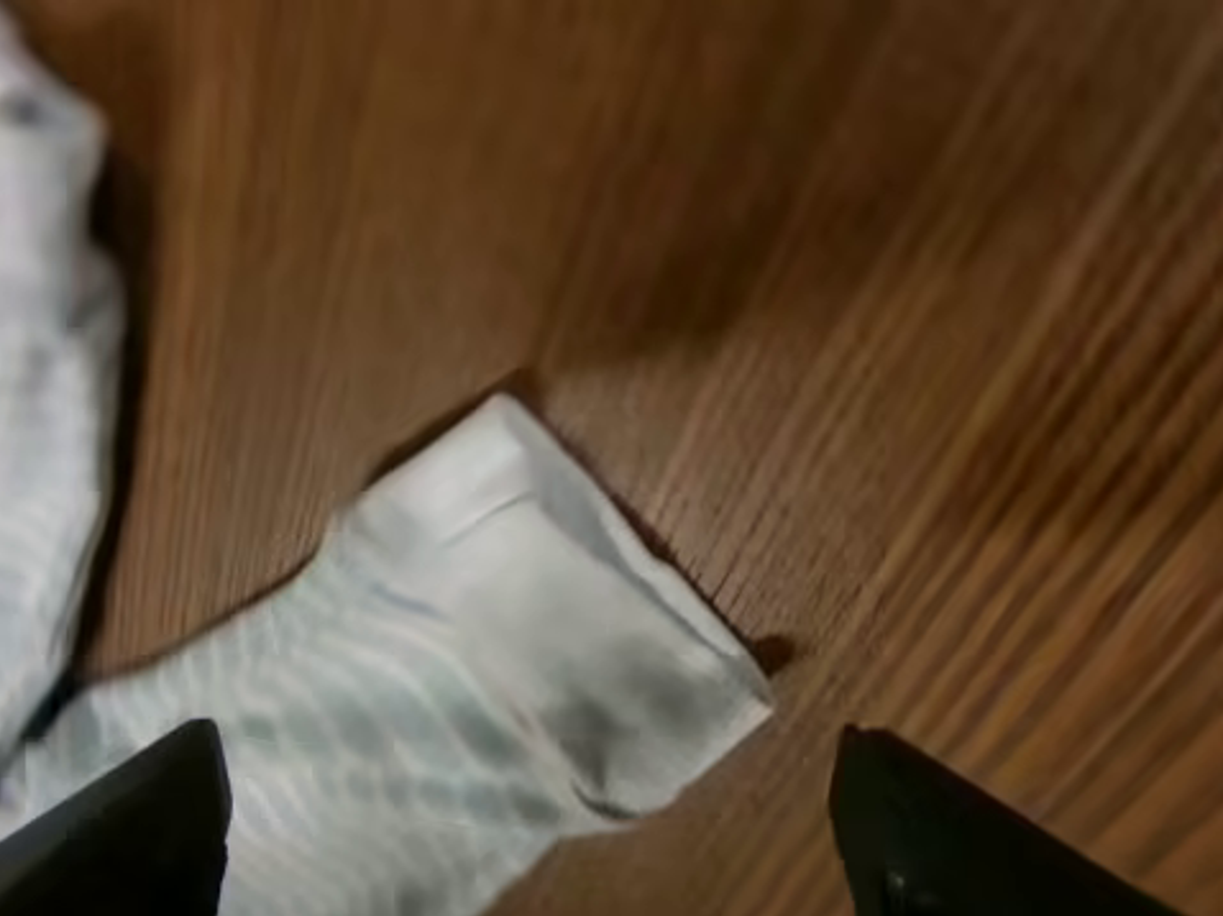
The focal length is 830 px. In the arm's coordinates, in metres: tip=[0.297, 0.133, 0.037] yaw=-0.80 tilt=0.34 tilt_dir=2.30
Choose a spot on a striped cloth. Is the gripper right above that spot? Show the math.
Striped cloth: pixel (474, 694)
Going straight down, the gripper lands at: (651, 555)
Gap right in the image ≈ -0.033 m
Gap up in the image ≈ -0.037 m
Image right, in the arm's axes = (cos(yaw), sin(yaw)) = (cos(-0.80), sin(-0.80)) = (0.697, -0.717)
Image up, in the arm's axes = (-sin(yaw), cos(yaw)) = (0.717, 0.697)
Move = gap right × image right + gap up × image up = -0.033 × (0.697, -0.717) + (-0.037) × (0.717, 0.697) = (-0.050, -0.002) m
Goal = tip + move = (0.297, 0.133) + (-0.050, -0.002) = (0.247, 0.131) m
Distance to move = √((-0.050)² + (-0.002)²) = 0.050 m
Lined up (within 0.02 m)? 0.050 ≥ 0.02, so no
